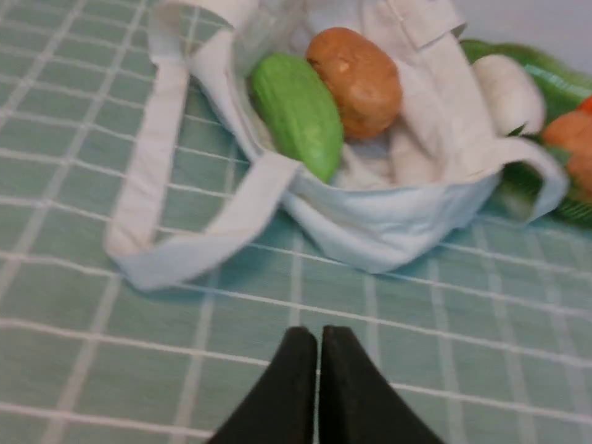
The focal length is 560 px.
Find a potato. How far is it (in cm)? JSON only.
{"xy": [358, 79], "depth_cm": 38.0}
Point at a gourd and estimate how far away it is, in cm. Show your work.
Pixel: (298, 114)
Endpoints: (271, 134), (333, 99)
Size in pixels = sqrt((333 - 271)^2 + (134 - 99)^2) = 71 px
Physical size: about 4.7 cm
Depth = focal length * physical size / size in pixels = 560 * 4.7 / 71 = 37.1 cm
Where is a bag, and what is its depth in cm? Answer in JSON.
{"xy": [381, 215], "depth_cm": 31.6}
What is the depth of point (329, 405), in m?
0.102
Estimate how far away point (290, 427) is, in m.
0.077
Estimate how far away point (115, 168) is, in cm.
32.8
